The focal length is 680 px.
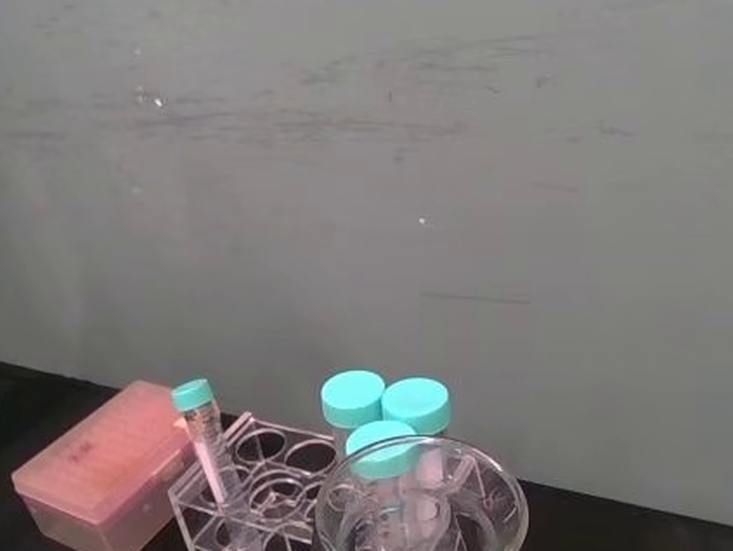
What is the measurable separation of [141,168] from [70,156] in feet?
0.428

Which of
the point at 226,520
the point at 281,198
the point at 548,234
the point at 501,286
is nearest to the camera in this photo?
the point at 226,520

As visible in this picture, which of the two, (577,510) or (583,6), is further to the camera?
(583,6)

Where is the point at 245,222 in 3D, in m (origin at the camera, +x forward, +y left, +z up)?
(0.847, 0.150, 0.065)

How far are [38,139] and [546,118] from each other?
70.6 cm

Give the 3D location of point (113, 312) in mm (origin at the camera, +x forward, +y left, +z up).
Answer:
(1067, 397, -59)

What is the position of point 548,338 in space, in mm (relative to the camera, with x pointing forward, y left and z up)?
(728, -194, -68)

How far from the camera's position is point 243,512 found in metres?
0.376

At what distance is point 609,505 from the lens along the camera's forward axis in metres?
0.416

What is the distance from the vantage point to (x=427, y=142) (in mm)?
687

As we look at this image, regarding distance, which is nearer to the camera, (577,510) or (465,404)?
(577,510)

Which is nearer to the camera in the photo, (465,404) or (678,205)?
(678,205)

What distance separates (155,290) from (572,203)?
0.616 meters

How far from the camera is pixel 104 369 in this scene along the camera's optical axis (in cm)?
116.2

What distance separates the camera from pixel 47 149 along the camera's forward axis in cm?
95.4

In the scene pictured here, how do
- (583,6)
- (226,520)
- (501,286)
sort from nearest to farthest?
(226,520) < (583,6) < (501,286)

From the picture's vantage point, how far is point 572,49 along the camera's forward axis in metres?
0.584

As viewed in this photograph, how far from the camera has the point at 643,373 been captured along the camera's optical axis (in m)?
0.695

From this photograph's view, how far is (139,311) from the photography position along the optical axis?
1033mm

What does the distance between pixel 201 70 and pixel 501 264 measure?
397 mm

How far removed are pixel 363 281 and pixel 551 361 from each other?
0.760 ft

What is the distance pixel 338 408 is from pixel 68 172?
2.506 feet

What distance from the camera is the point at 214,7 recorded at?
2.375ft
